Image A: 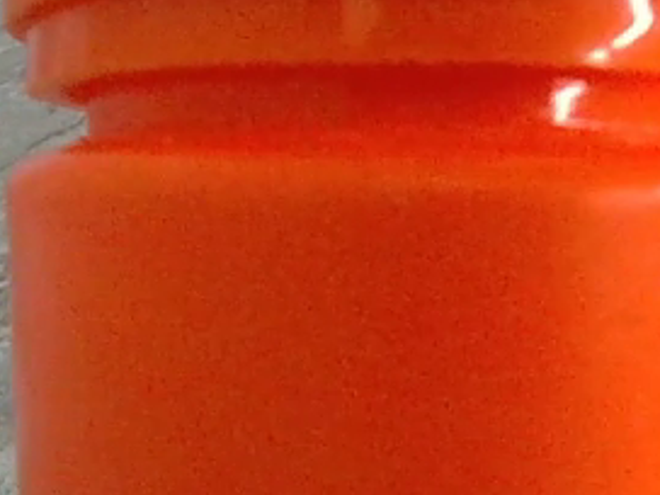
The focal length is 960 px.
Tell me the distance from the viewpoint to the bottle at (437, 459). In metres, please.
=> 0.047m
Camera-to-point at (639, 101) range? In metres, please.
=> 0.050m
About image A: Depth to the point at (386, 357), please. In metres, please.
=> 0.047m
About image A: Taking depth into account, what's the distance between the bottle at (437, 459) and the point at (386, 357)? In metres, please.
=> 0.006m
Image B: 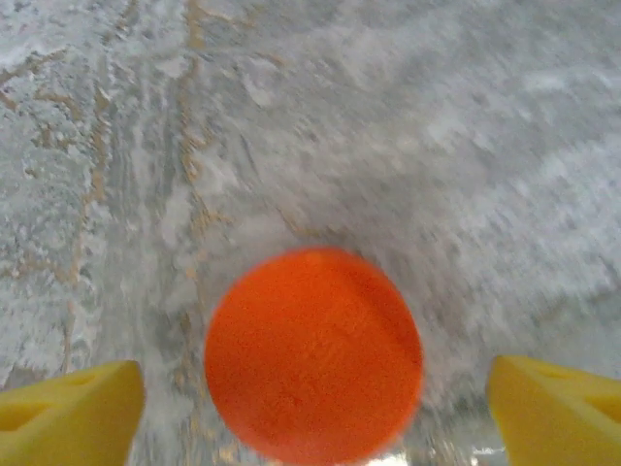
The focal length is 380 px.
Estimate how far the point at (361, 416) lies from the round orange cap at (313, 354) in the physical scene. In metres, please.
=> 0.017m
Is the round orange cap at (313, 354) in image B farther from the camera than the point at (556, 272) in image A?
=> yes
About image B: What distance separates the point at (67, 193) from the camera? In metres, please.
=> 0.110m
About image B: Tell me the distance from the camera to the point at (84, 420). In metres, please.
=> 0.072m
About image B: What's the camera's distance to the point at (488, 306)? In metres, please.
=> 0.099m
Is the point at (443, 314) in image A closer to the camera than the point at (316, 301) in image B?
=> yes
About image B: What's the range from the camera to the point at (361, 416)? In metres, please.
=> 0.084m
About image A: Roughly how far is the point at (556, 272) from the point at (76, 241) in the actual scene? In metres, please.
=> 0.026m
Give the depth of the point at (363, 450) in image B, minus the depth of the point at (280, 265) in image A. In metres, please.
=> 0.038m
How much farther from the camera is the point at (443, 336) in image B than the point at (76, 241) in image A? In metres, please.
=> 0.047m
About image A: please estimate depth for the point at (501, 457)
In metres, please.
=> 0.047m
